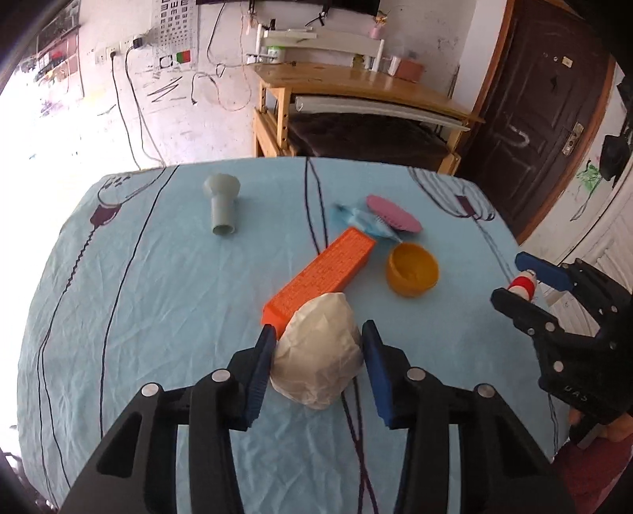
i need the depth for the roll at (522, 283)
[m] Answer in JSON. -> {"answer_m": 0.130}
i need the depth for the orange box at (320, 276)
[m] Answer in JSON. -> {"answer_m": 0.148}
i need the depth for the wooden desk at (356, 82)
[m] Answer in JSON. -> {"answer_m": 0.733}
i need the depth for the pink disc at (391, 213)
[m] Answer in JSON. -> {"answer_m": 0.208}
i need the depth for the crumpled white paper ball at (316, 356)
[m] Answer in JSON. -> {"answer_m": 0.094}
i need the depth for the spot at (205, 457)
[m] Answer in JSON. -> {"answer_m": 0.041}
